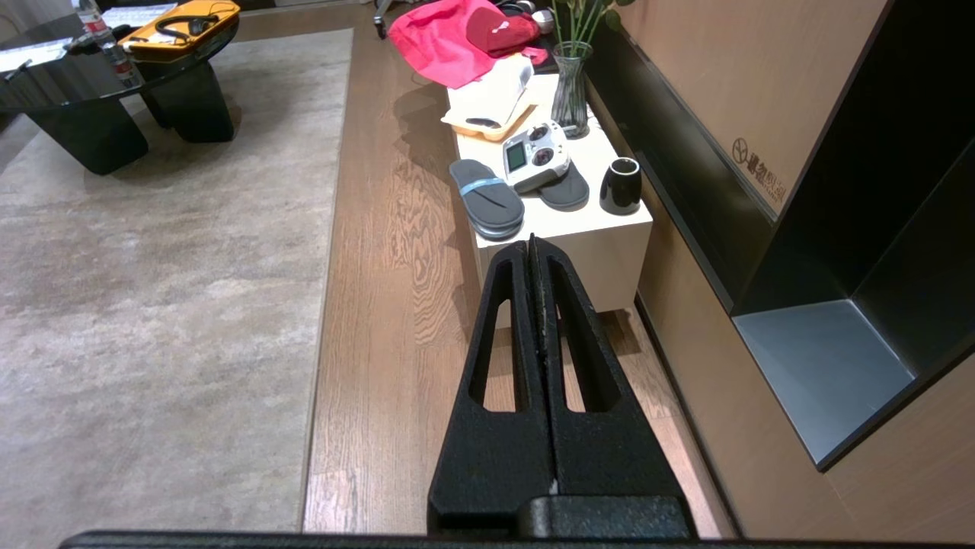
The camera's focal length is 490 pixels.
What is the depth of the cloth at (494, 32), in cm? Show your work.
True size ≈ 22.4 cm
Edge pixels: (466, 27), (533, 40)
Size in the image = √((533 − 466)² + (40 − 27)²) = 68 px
Distance from the camera = focal length × true size / size in the image = 490 × 22.4 / 68 = 161.4 cm
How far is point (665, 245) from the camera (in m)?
1.146
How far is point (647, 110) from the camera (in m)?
1.139
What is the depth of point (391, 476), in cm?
110.4
